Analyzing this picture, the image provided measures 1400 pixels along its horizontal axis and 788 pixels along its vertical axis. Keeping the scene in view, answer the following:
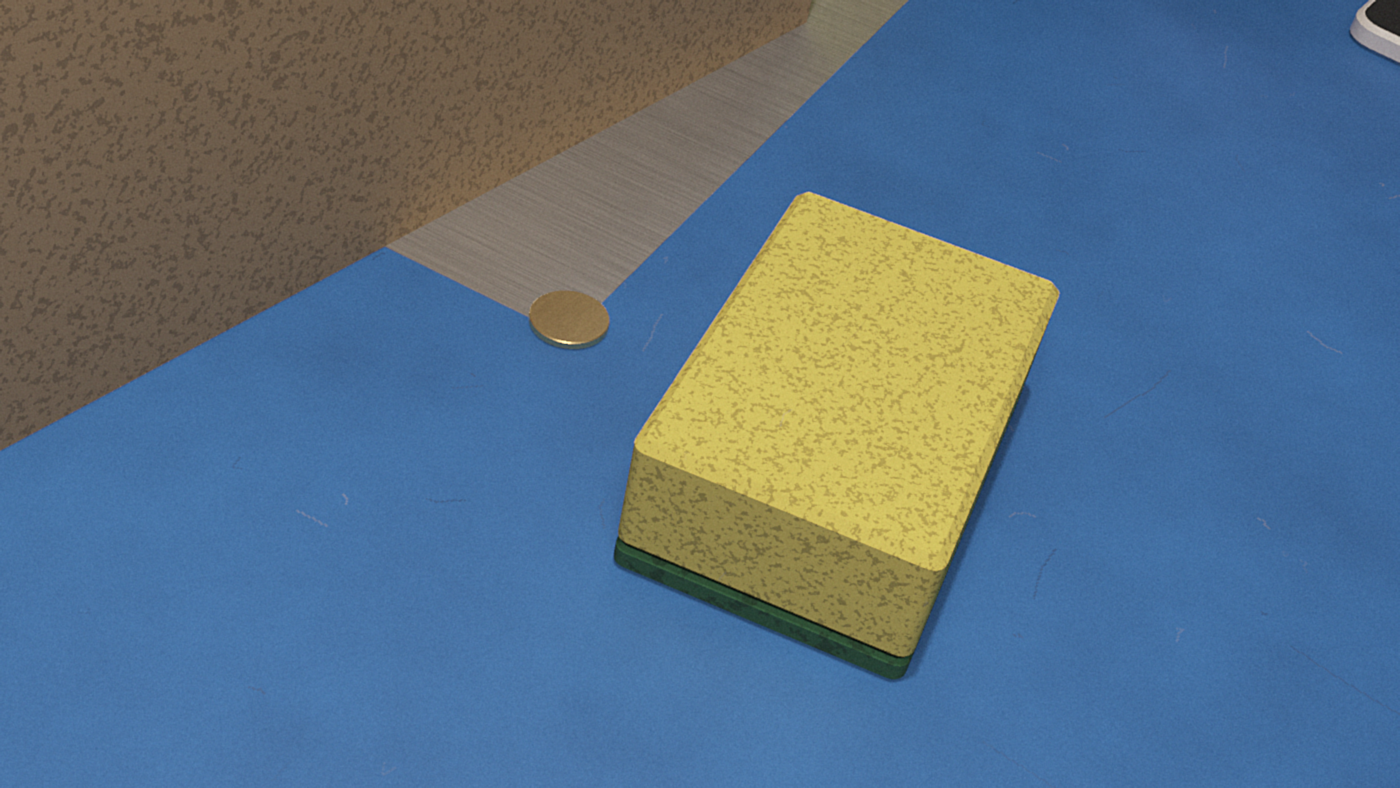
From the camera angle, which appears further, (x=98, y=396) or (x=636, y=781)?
(x=98, y=396)

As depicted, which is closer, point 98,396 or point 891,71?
point 98,396

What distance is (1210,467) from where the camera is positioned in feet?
1.298

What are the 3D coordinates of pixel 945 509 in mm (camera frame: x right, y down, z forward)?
(45, 21, 323)

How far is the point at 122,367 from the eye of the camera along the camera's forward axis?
14.06 inches

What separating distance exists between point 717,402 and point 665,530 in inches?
1.03

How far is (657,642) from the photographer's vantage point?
334 mm

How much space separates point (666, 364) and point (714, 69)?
12.3 cm

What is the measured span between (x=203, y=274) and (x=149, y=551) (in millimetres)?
62

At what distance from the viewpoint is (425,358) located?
0.381 m

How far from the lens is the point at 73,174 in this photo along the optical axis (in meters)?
0.319

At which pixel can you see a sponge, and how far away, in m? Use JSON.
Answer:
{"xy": [834, 432], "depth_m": 0.333}

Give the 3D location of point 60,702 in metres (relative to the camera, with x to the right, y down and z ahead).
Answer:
(-0.110, 0.053, 0.303)

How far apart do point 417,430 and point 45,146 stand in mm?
94

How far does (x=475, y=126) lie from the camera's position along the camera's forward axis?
409 millimetres

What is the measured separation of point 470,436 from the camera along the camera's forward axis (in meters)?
0.366

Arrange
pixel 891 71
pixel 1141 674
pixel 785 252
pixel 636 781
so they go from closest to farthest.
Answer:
pixel 636 781 → pixel 1141 674 → pixel 785 252 → pixel 891 71

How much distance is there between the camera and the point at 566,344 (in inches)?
15.31
